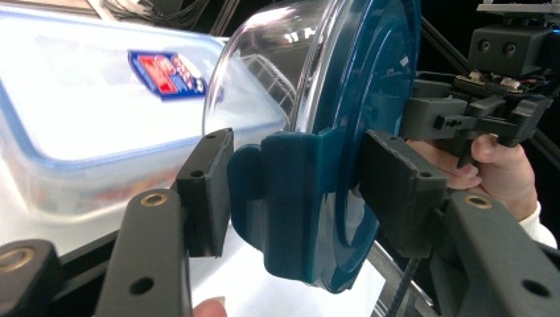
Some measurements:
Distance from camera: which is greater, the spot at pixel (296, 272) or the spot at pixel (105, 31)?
Looks like the spot at pixel (105, 31).
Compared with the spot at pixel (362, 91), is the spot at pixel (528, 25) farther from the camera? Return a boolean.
true
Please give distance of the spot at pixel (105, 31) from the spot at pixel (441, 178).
Roughly 9.2 inches in a straight line.
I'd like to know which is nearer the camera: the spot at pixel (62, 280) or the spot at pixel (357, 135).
The spot at pixel (62, 280) is closer.
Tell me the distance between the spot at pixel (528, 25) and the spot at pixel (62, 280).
Best guess: 12.0 inches.
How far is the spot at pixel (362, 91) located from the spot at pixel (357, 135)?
My estimate is 0.6 inches.
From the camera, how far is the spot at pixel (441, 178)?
Somewhere near 3.0 inches.
